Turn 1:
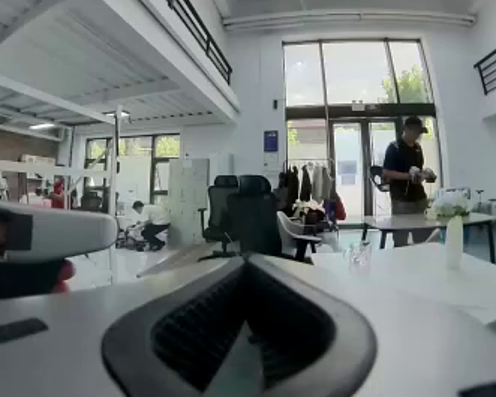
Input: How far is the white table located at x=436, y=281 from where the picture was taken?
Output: 0.65 m
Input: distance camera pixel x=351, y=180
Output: 4.46 m
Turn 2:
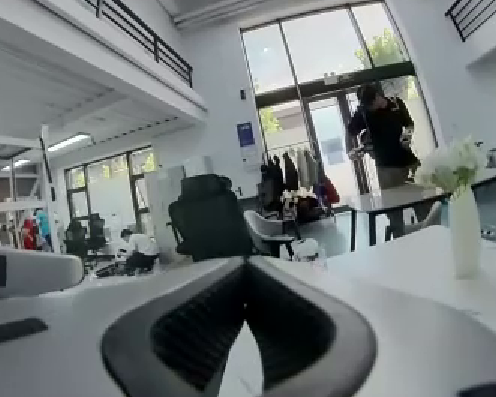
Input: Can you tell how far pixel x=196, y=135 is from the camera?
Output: 4.41 m
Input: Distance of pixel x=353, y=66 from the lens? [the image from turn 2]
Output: 3.81 m
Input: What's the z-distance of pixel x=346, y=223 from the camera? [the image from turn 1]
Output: 4.52 m
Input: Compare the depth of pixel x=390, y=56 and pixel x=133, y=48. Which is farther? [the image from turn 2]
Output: pixel x=390, y=56
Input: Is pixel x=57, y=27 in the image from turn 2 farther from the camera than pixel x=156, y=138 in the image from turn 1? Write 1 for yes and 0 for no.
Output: 0
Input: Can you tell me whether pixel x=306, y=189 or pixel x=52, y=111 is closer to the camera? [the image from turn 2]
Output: pixel x=52, y=111
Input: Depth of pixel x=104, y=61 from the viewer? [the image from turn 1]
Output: 2.26 m
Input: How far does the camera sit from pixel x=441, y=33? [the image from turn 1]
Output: 3.42 m
